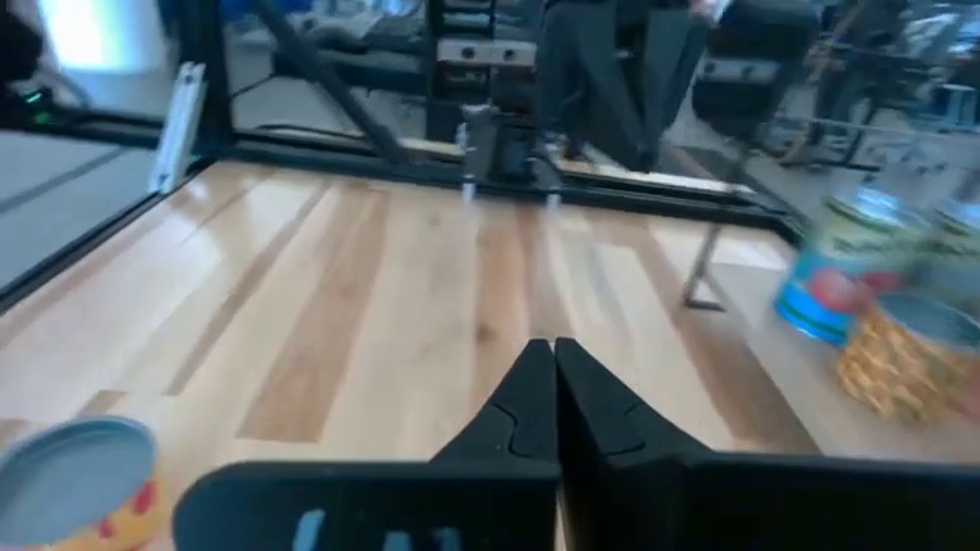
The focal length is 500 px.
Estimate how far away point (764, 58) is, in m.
0.236
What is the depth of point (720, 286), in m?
0.425
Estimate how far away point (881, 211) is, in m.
0.339
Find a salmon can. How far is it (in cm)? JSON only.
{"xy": [80, 481], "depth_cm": 22.0}
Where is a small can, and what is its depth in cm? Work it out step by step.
Position in the image: (855, 259)
Endpoints: (816, 337), (887, 194)
Span in the image = sqrt((887 - 816)^2 + (337 - 194)^2) = 160 px
Real span ≈ 11.5 cm
Distance = focal length * real span / span in the image = 500 * 11.5 / 160 = 35.9 cm
